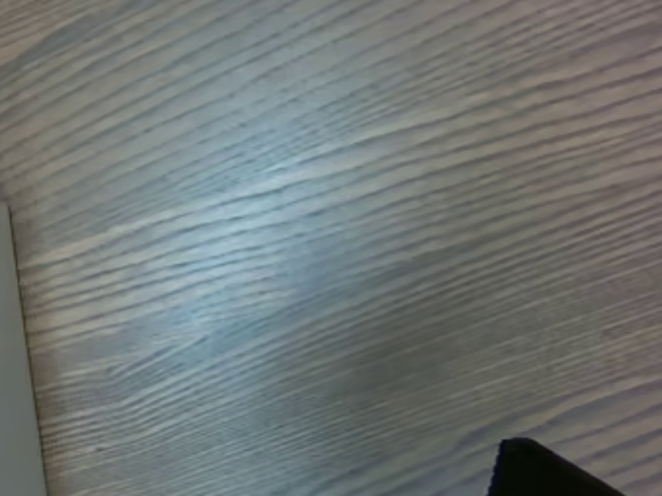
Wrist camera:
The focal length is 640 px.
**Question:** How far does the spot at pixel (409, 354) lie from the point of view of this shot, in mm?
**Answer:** 348 millimetres

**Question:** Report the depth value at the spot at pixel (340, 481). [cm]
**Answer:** 35 centimetres

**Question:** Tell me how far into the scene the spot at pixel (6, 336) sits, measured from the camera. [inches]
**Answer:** 12 inches

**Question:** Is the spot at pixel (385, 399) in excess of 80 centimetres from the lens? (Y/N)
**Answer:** N

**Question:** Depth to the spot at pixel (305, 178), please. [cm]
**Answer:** 35 centimetres

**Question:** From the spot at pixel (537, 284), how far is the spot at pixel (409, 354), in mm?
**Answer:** 75 millimetres

